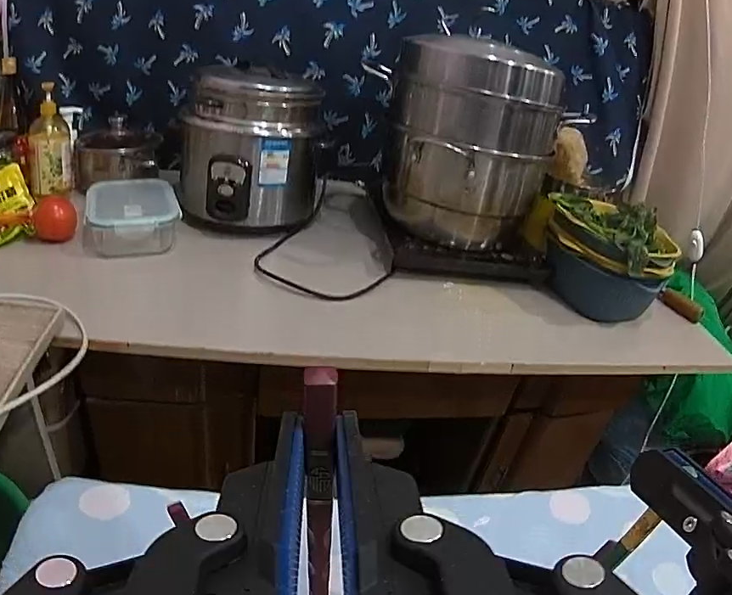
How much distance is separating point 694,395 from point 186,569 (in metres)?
1.087

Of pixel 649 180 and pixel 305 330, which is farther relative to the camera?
pixel 649 180

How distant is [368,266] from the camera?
829 mm

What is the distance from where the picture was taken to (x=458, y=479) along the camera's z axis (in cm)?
103.5

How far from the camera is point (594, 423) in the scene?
93.6 cm

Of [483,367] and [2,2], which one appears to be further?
[2,2]

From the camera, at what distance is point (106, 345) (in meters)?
0.556

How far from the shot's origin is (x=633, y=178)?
1.066m

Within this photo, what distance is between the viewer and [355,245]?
889 mm

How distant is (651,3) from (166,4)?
1091 millimetres

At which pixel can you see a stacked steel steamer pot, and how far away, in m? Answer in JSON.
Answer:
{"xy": [475, 137], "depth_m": 0.718}

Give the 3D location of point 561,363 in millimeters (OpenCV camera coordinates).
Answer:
(268, 90, 676)

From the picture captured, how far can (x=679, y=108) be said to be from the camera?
3.143 ft

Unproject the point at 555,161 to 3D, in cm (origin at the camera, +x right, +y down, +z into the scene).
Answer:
(36.0, -25.1, 91.3)

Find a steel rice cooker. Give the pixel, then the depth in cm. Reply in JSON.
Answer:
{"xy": [250, 156], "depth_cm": 77.3}

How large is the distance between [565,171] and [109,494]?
0.884 m

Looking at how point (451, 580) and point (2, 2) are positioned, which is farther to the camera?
point (2, 2)

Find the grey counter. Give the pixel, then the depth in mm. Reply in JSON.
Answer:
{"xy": [402, 317], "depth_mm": 713}

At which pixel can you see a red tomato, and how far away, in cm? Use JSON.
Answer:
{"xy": [55, 218], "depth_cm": 71.3}

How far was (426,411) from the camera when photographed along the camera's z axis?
2.694ft

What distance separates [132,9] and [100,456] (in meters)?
0.877

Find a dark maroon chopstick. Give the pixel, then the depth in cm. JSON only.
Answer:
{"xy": [319, 503], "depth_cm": 11.8}
